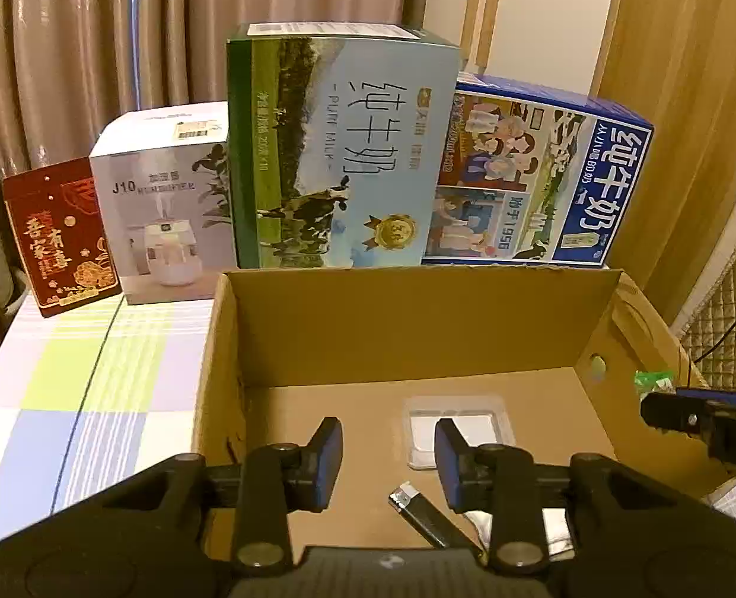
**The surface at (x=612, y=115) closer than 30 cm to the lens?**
No

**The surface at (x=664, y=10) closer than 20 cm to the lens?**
No

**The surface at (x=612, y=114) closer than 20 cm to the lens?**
No

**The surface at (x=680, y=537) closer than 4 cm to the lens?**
No

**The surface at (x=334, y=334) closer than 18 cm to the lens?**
No

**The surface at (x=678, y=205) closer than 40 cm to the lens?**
No

